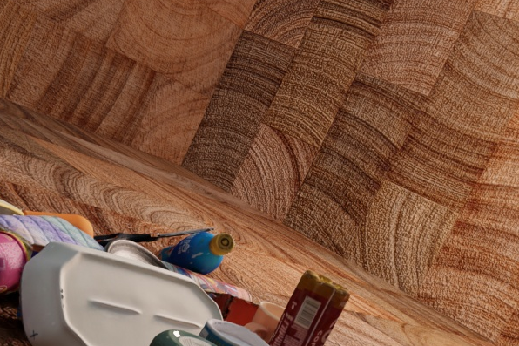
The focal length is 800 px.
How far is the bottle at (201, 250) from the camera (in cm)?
121.8
